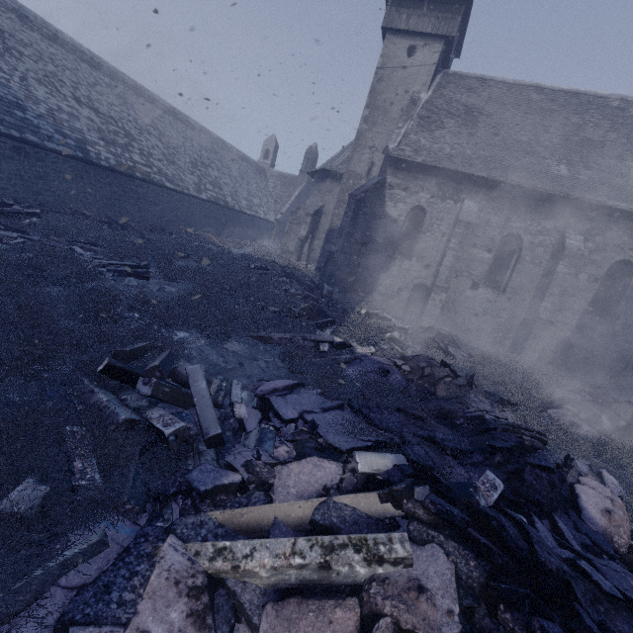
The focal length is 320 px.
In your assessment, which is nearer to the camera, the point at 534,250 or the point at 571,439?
the point at 571,439

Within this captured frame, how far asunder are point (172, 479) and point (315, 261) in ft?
71.6

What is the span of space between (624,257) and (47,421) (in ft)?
61.0

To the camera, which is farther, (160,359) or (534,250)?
(534,250)

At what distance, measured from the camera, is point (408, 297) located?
51.9ft

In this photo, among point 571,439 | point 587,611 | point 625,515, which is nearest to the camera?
point 587,611

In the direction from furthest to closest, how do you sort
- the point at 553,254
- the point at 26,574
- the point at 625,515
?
the point at 553,254, the point at 625,515, the point at 26,574

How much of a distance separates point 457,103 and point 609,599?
19.7 meters

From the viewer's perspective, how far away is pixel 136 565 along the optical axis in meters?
2.09

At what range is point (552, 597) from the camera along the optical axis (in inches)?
85.4

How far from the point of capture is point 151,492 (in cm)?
250

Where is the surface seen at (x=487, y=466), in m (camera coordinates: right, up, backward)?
(2.11, -1.85, -3.91)

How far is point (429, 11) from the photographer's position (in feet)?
52.2

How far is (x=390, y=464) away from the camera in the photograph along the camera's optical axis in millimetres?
3412

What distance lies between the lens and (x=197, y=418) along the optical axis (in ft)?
12.4

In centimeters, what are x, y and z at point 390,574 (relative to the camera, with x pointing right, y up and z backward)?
(51, -178, -219)

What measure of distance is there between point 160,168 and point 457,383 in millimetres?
20907

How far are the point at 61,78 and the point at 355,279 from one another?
1772 centimetres

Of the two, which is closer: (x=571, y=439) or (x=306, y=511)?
(x=306, y=511)

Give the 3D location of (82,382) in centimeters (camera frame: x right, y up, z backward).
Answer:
(-270, -76, -365)

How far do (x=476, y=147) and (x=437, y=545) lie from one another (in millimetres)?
17012

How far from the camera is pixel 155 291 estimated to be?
8.26 m

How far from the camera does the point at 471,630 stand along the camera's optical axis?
202 centimetres
